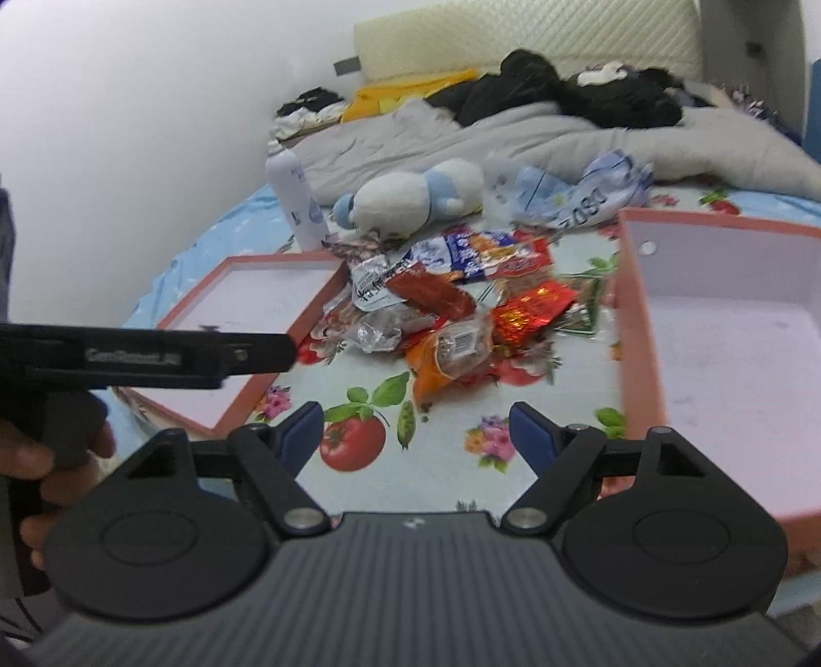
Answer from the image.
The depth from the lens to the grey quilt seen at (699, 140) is 56 cm.
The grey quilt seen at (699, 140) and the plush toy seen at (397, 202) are 64 cm apart.
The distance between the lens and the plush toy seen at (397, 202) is 58 cm.
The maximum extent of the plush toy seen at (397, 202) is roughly 26 cm.
